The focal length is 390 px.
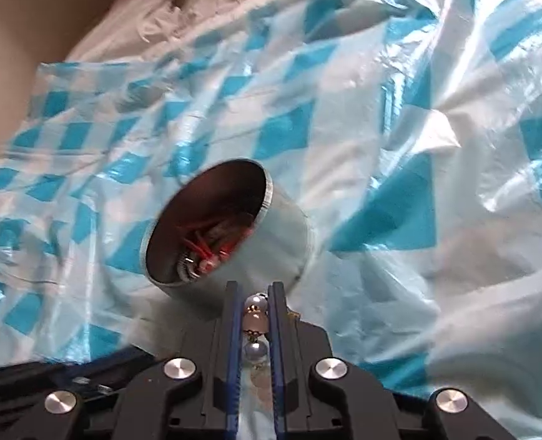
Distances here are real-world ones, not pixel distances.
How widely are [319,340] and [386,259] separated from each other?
100mm

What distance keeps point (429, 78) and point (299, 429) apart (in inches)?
9.59

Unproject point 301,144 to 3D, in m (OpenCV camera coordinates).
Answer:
(0.024, -0.058, 0.292)

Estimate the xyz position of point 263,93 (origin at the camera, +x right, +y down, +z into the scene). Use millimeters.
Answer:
(-7, -129, 379)

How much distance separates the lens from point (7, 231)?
0.461m

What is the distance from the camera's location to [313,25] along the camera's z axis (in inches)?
16.60

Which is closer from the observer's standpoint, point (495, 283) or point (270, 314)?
point (270, 314)

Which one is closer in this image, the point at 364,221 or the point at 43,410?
the point at 43,410

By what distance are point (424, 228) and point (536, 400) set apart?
10.1 centimetres

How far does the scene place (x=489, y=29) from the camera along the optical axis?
0.762 ft

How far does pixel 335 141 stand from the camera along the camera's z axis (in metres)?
0.273

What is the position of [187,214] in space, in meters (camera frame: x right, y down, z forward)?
(-0.060, -0.004, 0.271)

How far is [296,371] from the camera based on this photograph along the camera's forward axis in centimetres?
8.3

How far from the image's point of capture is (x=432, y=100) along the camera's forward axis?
0.228m

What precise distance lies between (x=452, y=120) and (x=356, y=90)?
0.106 m

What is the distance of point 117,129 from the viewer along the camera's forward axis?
56.7 cm

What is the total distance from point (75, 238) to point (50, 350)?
0.122 m

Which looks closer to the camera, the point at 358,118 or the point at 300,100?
the point at 358,118

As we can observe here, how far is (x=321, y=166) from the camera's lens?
26.7cm

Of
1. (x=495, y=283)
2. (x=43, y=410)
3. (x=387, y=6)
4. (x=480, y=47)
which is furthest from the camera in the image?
(x=387, y=6)

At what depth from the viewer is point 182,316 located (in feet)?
0.810

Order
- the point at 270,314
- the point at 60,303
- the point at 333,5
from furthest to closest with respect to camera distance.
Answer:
1. the point at 333,5
2. the point at 60,303
3. the point at 270,314

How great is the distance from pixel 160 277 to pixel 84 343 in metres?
0.112
